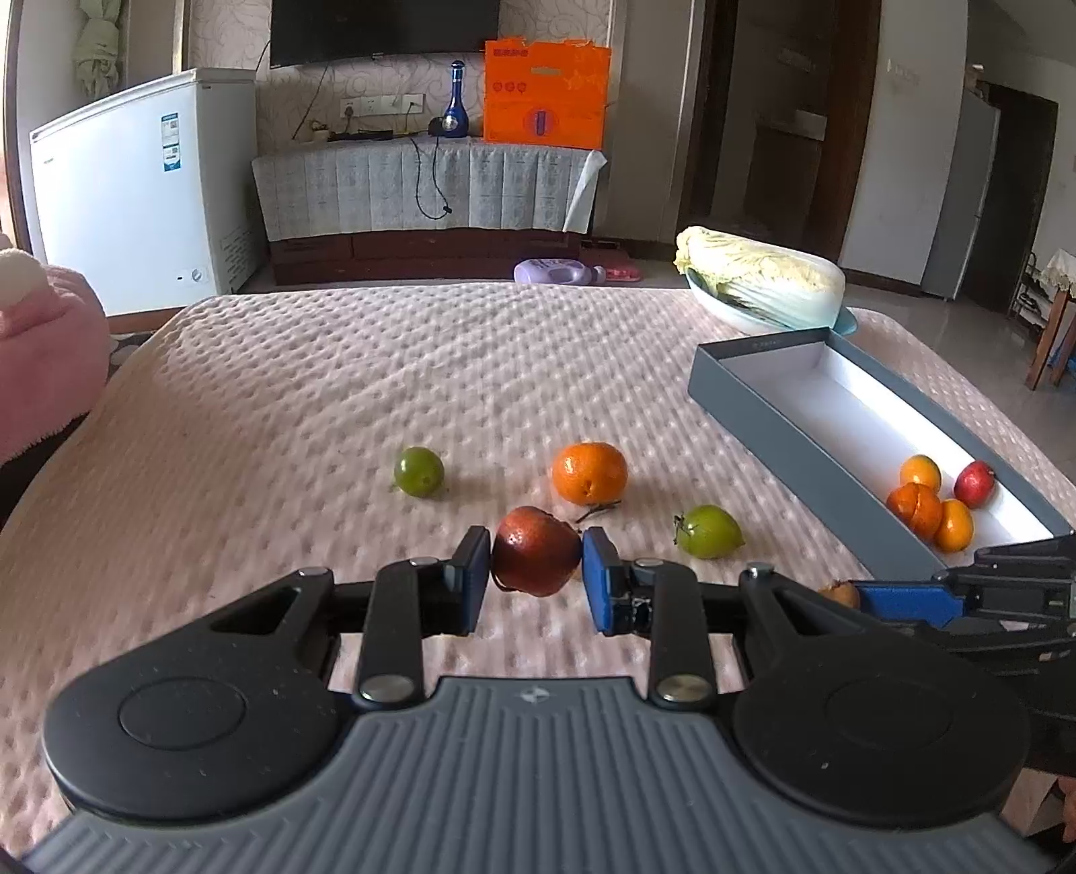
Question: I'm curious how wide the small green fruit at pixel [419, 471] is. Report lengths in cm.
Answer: It's about 3 cm across.

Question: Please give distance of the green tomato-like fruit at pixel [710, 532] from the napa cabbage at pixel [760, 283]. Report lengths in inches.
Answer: Roughly 14 in.

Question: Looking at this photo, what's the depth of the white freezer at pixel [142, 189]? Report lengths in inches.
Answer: The depth is 45 in.

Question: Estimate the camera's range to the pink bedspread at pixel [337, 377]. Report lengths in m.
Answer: Depth: 0.36 m.

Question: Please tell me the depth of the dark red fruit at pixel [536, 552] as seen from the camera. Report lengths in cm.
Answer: 15 cm, roughly.

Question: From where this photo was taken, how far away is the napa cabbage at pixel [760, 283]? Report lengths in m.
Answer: Maybe 0.48 m.

